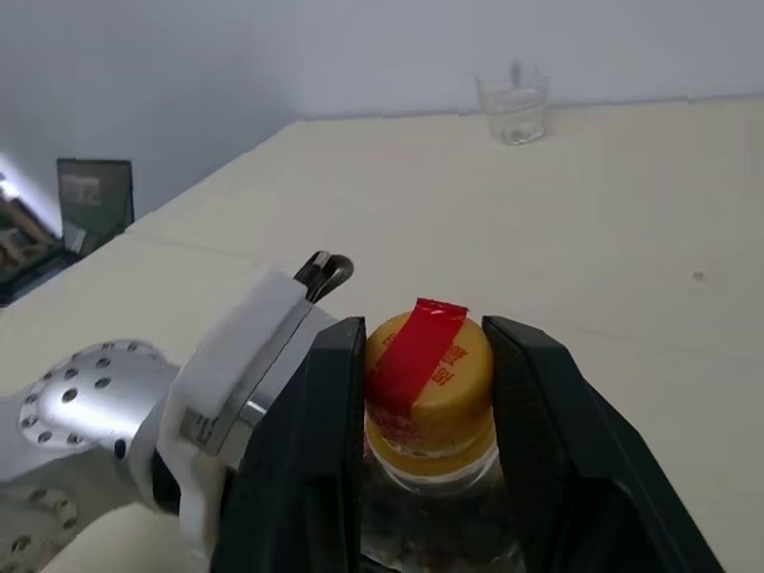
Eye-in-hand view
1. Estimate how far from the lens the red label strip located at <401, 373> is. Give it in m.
Looks like 0.088 m.
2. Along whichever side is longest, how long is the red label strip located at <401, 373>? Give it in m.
0.024 m or so.
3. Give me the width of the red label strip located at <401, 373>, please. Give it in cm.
Probably around 1.0 cm.
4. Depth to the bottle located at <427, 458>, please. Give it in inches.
Estimated at 3.7 in.
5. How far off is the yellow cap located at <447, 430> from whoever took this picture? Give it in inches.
3.4 in, roughly.
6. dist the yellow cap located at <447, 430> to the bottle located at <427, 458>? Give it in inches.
~0.5 in
